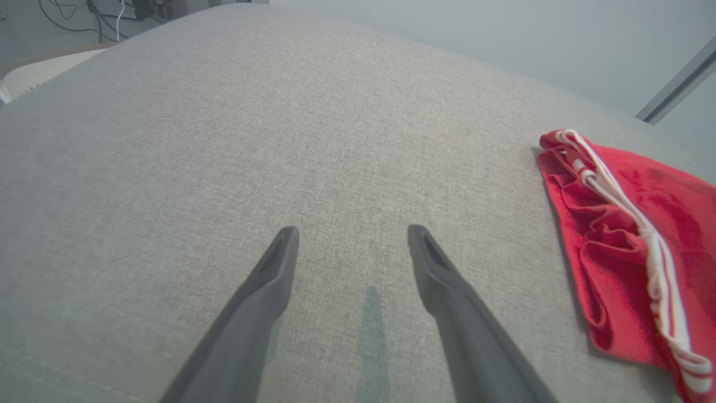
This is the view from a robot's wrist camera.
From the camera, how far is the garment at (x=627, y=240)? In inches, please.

5.9

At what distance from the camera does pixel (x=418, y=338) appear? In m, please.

0.129

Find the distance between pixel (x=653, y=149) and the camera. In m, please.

0.289

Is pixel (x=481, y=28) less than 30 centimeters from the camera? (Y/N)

N

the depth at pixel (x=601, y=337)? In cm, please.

13.8

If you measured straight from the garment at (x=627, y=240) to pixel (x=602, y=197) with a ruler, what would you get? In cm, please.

3.6

